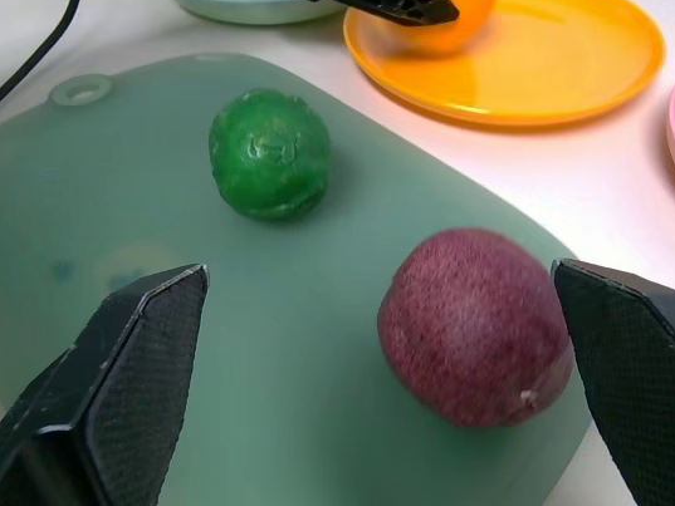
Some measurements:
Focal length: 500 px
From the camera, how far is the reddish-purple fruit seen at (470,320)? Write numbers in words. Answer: Five inches
